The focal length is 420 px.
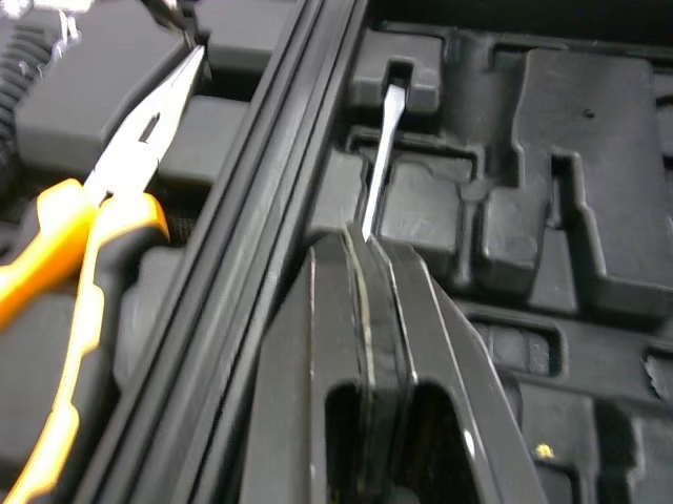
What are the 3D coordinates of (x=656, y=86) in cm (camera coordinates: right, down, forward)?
(10.6, -5.5, 13.5)

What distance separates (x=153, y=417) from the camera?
0.07 meters

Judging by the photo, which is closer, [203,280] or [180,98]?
[203,280]

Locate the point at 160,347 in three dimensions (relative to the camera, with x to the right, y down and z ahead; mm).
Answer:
(-34, 18, 79)

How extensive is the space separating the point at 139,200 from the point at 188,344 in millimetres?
43

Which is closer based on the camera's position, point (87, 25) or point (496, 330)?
point (496, 330)

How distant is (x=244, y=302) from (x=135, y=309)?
0.090 feet

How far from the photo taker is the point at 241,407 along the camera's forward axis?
0.08m

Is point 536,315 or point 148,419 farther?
point 536,315

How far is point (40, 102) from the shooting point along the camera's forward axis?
12.0 centimetres

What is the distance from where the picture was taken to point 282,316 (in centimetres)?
6.9

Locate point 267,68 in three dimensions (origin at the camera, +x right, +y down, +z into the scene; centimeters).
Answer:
(-1.9, -5.1, 11.4)

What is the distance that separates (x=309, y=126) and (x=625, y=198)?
82 mm

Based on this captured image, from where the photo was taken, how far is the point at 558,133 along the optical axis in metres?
0.11

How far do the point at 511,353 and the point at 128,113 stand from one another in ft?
0.40

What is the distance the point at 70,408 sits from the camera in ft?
0.27

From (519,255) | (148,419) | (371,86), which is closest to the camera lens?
(148,419)

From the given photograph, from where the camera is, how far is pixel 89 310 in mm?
89

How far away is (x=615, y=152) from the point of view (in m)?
0.11

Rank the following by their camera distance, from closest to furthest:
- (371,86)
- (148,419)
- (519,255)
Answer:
(148,419) < (519,255) < (371,86)

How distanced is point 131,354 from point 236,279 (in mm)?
27

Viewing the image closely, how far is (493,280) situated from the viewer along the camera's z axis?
0.10 meters

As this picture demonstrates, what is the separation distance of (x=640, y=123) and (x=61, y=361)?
15.9cm
